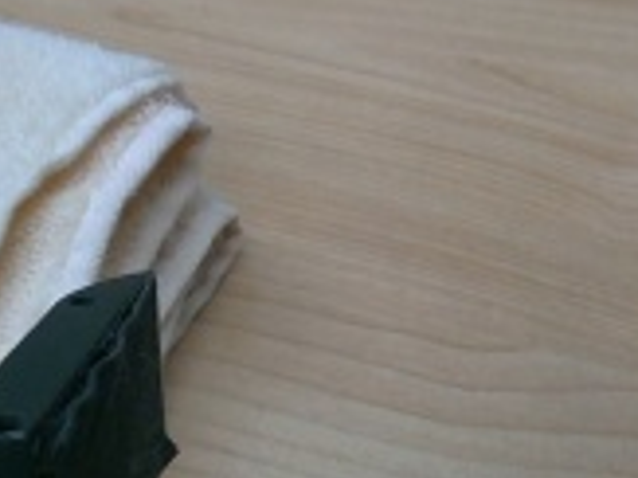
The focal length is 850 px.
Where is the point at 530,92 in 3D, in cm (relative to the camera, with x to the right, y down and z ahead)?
(5.8, -4.0, 23.4)

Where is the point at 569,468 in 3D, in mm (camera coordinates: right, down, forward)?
(48, 44, 158)

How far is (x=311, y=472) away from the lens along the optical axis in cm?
16.3

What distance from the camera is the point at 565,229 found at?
7.85 inches

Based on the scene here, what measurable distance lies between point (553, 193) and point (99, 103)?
0.359ft

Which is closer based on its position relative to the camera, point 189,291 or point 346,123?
point 189,291

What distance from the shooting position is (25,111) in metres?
0.165

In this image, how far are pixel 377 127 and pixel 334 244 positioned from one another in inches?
1.69

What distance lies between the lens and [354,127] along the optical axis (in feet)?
0.756

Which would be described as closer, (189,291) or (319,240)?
(189,291)

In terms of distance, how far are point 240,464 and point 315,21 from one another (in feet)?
0.493

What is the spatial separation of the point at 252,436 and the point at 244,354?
2.0 cm

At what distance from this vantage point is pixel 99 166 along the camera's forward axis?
0.516ft

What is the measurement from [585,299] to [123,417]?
12.9cm

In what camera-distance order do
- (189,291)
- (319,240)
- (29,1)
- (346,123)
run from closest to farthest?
(189,291) → (319,240) → (346,123) → (29,1)

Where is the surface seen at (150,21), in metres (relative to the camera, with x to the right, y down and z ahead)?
(-0.053, -0.068, 0.274)

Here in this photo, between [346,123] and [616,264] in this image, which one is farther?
[346,123]

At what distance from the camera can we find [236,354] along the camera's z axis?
0.603 feet

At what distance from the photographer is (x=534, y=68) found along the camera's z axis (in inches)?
9.49

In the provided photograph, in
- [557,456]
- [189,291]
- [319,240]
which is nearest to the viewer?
[557,456]

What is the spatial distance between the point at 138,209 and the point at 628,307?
10.5 centimetres

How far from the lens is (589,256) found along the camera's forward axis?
19.3 centimetres

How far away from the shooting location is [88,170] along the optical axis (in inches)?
6.18
